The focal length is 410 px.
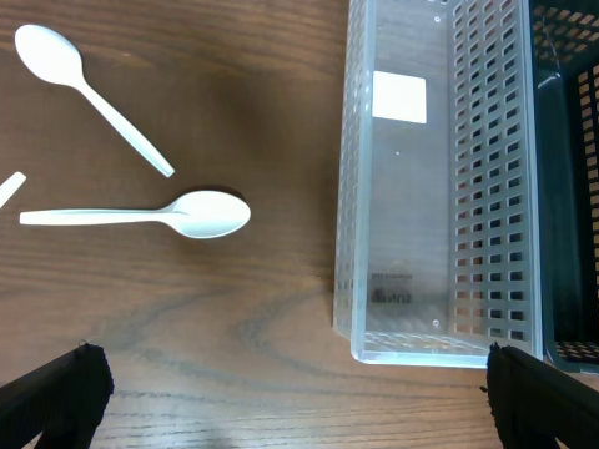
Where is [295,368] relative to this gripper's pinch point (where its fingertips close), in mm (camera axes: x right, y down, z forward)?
(-1, 78, 220)

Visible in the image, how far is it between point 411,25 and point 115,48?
0.887 ft

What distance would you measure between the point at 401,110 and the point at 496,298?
183 millimetres

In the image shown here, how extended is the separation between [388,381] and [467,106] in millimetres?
245

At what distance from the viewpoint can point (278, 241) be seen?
32.9cm

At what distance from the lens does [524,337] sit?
10.49 inches

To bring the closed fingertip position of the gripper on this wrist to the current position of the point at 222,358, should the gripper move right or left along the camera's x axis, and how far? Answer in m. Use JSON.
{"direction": "left", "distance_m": 0.056}

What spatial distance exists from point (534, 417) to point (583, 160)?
0.39 metres

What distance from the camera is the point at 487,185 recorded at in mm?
320

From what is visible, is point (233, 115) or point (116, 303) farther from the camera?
point (233, 115)

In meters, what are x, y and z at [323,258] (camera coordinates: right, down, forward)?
(0.020, 0.028, 0.334)

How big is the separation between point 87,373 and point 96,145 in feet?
0.88

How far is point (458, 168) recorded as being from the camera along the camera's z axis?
360 mm

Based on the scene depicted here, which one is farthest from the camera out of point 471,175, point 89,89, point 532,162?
point 471,175

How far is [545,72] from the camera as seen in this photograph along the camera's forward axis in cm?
40.8

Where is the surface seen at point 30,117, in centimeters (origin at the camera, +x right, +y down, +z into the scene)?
(-20.6, -8.2, 30.5)

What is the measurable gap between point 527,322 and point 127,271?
282 mm

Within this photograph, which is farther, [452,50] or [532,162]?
[452,50]

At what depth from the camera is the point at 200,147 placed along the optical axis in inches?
12.93

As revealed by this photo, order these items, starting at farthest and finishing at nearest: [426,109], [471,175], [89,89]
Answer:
[426,109]
[471,175]
[89,89]

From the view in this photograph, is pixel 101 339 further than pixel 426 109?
No

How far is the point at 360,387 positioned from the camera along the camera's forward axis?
0.32 m

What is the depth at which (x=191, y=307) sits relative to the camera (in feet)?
1.01

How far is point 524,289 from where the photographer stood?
0.891 ft

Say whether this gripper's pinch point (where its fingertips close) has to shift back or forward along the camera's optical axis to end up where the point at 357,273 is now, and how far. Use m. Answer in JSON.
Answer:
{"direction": "forward", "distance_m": 0.154}

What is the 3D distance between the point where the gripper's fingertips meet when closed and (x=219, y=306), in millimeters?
226

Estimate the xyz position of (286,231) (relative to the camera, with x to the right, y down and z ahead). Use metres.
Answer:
(-0.011, 0.006, 0.332)
